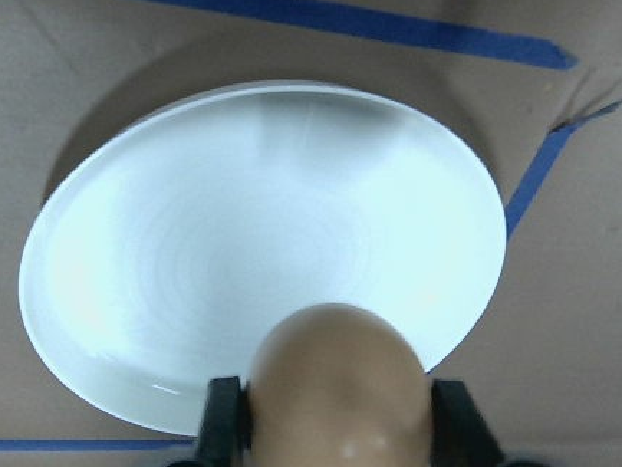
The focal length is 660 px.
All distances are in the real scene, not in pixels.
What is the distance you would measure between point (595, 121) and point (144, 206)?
171 mm

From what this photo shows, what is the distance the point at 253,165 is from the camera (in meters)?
0.233

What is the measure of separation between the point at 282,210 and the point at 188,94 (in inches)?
2.32

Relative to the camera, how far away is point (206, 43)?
20.5 cm

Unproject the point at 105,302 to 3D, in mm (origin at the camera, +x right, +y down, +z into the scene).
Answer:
(-82, 27, 261)

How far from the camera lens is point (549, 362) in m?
0.355

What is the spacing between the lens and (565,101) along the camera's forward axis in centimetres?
24.7

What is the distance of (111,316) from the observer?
10.54 inches

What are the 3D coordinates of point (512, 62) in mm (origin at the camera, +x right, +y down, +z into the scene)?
(69, -59, 231)

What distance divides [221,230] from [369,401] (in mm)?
133

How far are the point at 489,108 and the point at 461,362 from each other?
14.8cm

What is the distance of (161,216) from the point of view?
23.9 cm

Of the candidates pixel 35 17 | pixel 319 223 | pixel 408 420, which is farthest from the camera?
pixel 319 223

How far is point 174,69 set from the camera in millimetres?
208

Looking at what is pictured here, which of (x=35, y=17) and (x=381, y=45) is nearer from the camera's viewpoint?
(x=35, y=17)

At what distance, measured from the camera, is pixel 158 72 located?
0.681 feet

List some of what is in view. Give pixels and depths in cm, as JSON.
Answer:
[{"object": "plate", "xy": [239, 239], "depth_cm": 25.5}, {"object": "egg", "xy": [339, 411], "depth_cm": 12.8}]
